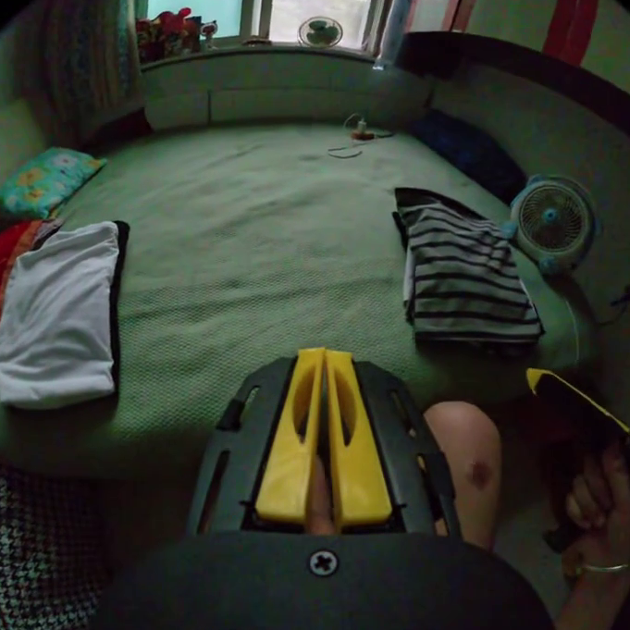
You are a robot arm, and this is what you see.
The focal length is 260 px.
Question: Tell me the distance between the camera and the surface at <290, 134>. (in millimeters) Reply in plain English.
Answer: The scene depth at the surface at <290, 134> is 1304 mm.

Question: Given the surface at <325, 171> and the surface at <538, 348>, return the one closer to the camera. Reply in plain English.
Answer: Comparing how far the surface at <325, 171> and the surface at <538, 348> are from the camera, the nearer is the surface at <538, 348>.

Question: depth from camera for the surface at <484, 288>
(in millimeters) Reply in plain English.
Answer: The camera sees the surface at <484, 288> at a depth of 487 mm.

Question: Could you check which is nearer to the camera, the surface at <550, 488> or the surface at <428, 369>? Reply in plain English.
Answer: Weighing the surface at <550, 488> against the surface at <428, 369> for camera distance, the nearer is the surface at <428, 369>.

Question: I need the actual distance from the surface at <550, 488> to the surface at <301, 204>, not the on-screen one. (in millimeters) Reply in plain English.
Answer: A string stretched from the surface at <550, 488> to the surface at <301, 204> would measure 1743 mm.

